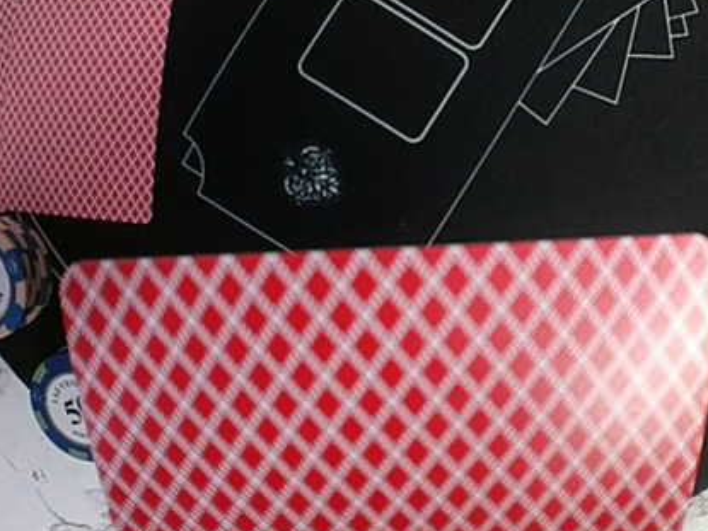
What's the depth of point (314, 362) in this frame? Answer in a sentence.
The distance between the lens and point (314, 362) is 5.1cm.
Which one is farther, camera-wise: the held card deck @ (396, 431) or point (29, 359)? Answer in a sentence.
As for the held card deck @ (396, 431) and point (29, 359), the farther away is point (29, 359).
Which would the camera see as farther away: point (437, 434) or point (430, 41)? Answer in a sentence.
Comparing how far point (437, 434) and point (430, 41) are from the camera, the farther is point (430, 41).
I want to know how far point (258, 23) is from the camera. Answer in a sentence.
The depth of point (258, 23) is 17.1cm.
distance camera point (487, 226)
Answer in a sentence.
The estimated depth of point (487, 226) from the camera is 18.1cm.
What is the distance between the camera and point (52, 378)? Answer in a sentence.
Point (52, 378) sits 17.5cm from the camera.
